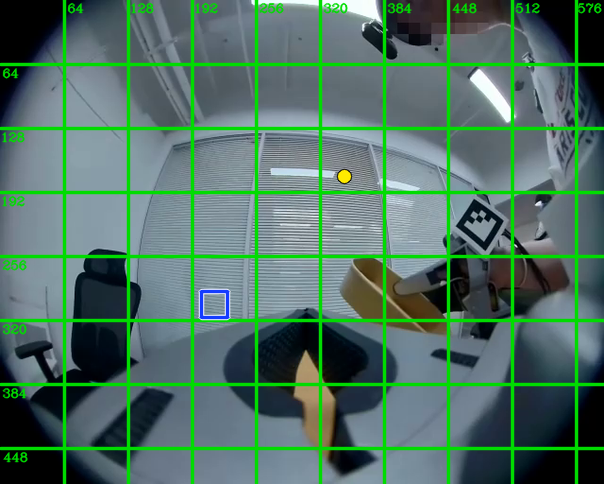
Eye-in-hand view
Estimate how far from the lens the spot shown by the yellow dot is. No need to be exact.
about 105 centimetres

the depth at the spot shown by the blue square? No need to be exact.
about 81 centimetres

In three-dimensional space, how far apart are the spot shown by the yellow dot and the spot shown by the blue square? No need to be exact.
about 133 centimetres

